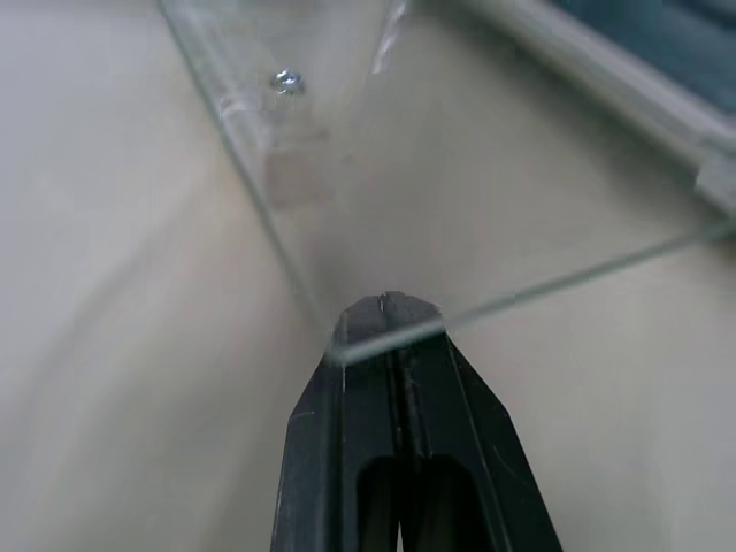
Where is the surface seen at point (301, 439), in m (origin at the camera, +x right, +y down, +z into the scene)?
(-0.008, 0.023, 0.062)

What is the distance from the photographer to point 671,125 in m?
0.143

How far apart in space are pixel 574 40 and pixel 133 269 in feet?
0.559

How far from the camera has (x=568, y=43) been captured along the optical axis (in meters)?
0.167

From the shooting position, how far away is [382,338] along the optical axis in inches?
2.81

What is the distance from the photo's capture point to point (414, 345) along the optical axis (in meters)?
0.071

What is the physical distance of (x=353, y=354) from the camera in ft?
0.229

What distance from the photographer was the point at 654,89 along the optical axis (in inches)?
5.75

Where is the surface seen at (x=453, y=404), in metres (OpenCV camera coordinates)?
(0.013, 0.018, 0.063)

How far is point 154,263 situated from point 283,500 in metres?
0.086

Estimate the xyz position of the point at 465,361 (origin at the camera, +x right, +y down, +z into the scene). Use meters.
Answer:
(0.016, 0.014, 0.071)

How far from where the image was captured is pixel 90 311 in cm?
11.3

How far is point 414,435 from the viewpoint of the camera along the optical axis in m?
0.060

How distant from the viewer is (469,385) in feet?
0.218
